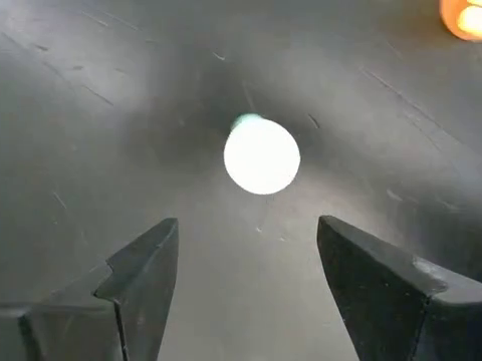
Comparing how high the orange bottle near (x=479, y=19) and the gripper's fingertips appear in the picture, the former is higher.
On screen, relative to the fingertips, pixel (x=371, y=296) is lower.
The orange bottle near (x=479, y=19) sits 0.153 m from the gripper's fingertips.
